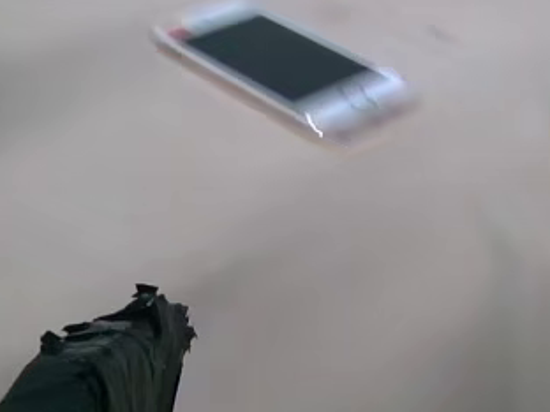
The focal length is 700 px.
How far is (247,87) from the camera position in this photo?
316 millimetres

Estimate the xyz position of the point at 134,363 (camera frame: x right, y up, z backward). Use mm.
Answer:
(-17, -19, -83)

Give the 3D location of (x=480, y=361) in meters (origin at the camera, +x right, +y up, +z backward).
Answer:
(0.057, -0.043, -0.186)

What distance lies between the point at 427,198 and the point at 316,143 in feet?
0.175

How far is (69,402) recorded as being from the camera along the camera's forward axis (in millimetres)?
68

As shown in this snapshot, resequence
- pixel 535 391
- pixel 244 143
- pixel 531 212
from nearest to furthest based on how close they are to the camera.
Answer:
pixel 535 391
pixel 531 212
pixel 244 143

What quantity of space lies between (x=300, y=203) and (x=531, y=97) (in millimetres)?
125

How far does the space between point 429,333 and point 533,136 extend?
0.396ft

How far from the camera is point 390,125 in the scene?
11.32 inches

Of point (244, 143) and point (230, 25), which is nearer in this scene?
point (244, 143)

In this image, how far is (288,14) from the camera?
37.6cm

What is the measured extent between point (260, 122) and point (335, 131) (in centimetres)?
3.2

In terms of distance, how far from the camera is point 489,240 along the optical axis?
0.743 feet

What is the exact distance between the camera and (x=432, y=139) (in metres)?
0.278

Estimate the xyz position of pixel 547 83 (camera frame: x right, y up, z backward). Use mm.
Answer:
(123, 55, -309)

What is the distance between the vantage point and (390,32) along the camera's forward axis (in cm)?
35.7

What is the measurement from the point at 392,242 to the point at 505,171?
62 millimetres

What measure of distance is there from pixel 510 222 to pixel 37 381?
0.193 metres

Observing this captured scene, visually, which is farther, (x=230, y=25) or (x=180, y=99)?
(x=230, y=25)

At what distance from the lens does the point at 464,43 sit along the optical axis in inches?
13.59

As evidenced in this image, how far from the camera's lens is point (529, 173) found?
10.11 inches

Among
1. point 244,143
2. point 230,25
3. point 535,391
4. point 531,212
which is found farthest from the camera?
point 230,25

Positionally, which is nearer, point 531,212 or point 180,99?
point 531,212
